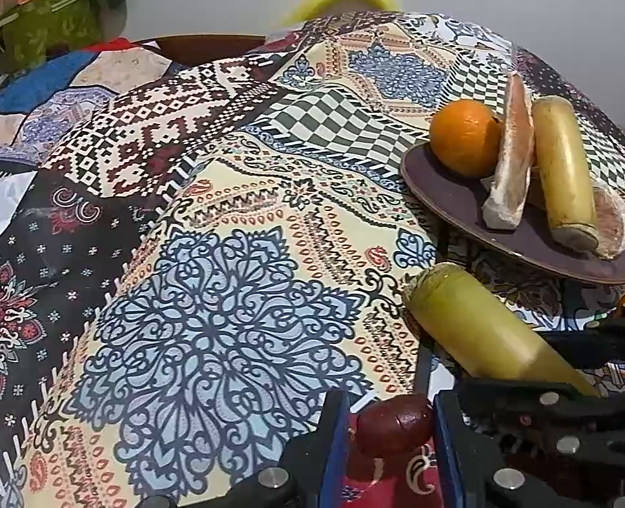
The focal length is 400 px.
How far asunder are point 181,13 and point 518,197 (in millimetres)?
1511

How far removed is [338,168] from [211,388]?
164 millimetres

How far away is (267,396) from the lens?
0.458 ft

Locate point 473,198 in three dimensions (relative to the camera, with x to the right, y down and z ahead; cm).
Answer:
(11.5, -4.3, 27.0)

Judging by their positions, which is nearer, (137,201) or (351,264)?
(351,264)

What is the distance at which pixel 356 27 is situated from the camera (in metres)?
0.542

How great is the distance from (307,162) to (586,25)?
153.9cm

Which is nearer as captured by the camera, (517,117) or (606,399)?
(606,399)

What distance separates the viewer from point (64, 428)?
12.5cm

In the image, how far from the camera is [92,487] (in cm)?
10.9

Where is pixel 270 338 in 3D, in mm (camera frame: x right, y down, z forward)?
(-18, 34, 160)

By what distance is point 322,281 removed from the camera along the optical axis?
19.1 centimetres

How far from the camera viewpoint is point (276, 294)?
0.177 meters

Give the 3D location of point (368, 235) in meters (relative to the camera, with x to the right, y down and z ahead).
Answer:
(0.031, -0.011, 0.220)

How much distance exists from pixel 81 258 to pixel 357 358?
180 mm

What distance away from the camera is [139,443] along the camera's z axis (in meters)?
0.121

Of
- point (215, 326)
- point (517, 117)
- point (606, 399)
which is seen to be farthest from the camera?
point (517, 117)

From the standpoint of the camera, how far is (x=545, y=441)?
0.098 metres

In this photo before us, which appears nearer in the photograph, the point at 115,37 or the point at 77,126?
the point at 77,126

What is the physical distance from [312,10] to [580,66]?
41.73 inches

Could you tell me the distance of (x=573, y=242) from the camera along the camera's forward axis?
219mm

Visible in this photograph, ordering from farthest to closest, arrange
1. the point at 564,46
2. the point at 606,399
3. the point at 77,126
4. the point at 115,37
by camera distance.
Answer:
the point at 115,37, the point at 564,46, the point at 77,126, the point at 606,399

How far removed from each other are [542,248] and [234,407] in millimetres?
207
